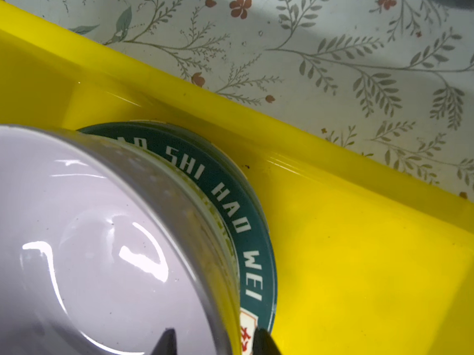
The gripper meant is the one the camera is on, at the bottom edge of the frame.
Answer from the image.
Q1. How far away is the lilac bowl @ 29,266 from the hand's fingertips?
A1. Roughly 10.4 centimetres

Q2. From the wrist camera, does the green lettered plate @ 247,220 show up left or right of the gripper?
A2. Right

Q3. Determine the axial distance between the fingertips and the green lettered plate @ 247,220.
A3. Roughly 8.9 centimetres

